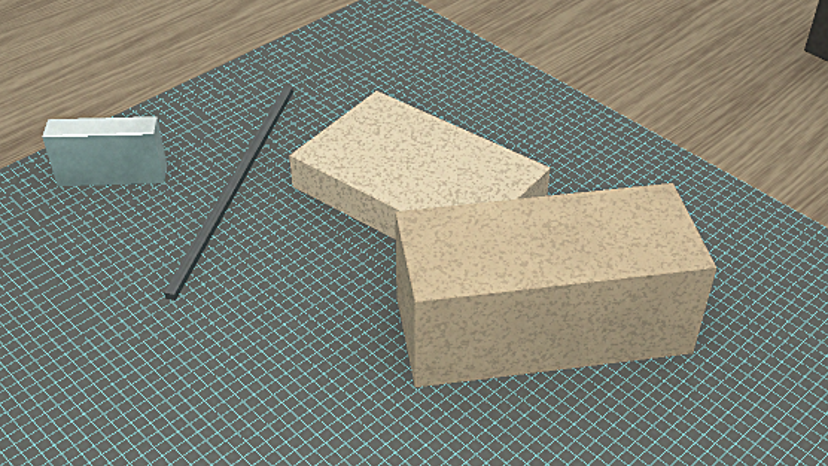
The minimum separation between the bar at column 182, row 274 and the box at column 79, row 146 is 53 millimeters.
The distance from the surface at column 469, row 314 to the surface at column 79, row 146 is 366 millimeters.
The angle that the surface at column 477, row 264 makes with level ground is 0 degrees.
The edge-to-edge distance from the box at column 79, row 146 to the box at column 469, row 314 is 232 millimeters.
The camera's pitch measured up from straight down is 48 degrees.
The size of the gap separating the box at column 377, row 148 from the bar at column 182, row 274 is 42 millimeters.
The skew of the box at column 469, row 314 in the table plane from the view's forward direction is 81 degrees.
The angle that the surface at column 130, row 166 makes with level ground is 90 degrees.
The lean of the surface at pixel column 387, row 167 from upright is 90 degrees.
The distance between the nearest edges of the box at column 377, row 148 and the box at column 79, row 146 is 106 millimeters.
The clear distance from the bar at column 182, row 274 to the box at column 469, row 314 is 156 millimeters.
